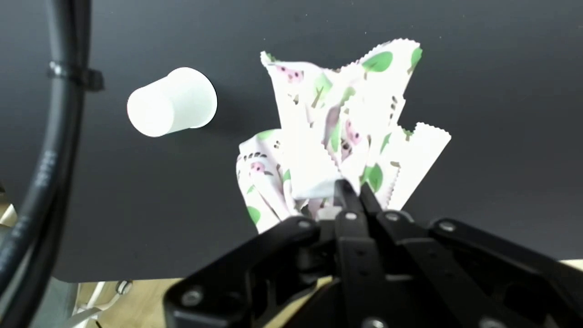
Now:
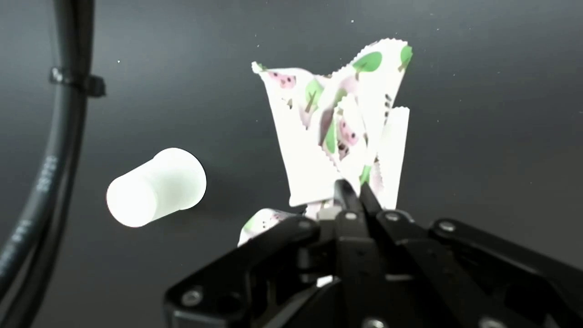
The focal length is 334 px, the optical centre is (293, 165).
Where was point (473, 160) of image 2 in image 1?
[473, 80]
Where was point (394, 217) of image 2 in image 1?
on the gripper
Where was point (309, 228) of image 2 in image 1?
on the gripper
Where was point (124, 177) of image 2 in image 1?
[142, 90]
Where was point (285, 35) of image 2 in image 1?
out of view
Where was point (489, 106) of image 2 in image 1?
[494, 25]
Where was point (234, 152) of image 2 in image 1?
[243, 73]
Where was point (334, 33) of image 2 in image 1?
out of view
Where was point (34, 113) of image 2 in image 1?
[47, 33]
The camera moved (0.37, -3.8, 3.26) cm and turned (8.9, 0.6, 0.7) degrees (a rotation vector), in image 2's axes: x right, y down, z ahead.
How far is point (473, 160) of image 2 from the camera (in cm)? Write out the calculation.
In image 1: (473, 80)
Lens distortion: small
Without the rotation = (473, 80) rotated by (-8.9, -0.6, -0.7) degrees = (463, 132)
Parallax in y = 132 - 160 = -28 px
Pixels from centre = 132 - 165 = -33 px
Depth = (focal length × move down - pixels from centre × move ahead) / parallax = (334 × (-3.8) - (-33) × 3.26) / (-28) = (-1269.2 - (-107.58)) / (-28) = -1161.62 / (-28) = 41.5 cm
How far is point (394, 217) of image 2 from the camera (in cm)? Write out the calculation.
In image 1: it moves with the camera, so can't triangulate
Estimated depth ≈ 12.8 cm
